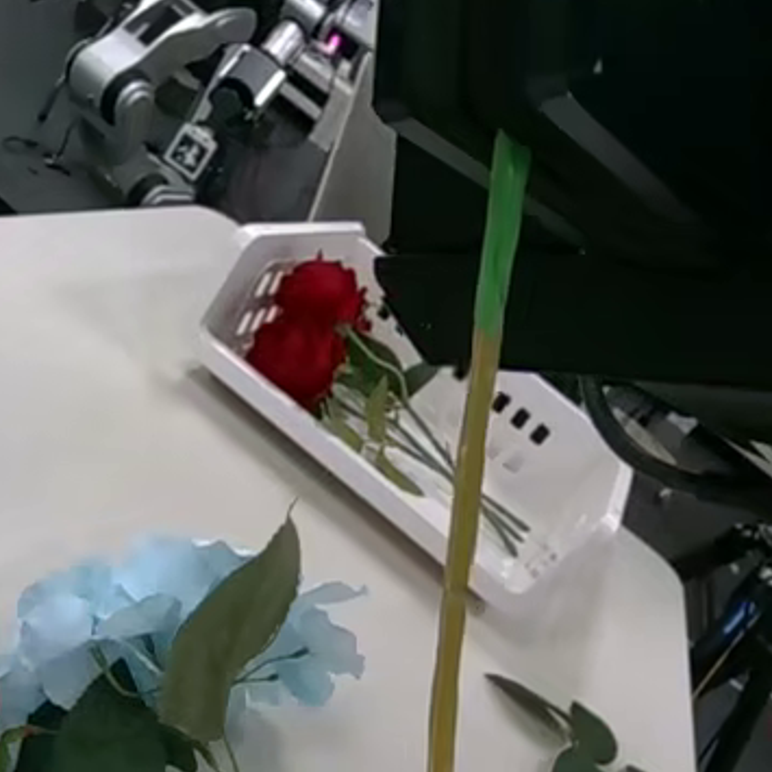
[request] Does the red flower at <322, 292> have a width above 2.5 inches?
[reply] No.
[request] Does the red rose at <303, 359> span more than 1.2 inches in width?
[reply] Yes.
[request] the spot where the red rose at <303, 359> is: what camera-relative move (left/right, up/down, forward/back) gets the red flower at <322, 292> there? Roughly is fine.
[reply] Left: 1 inch, down: 2 inches and forward: 0 inches.
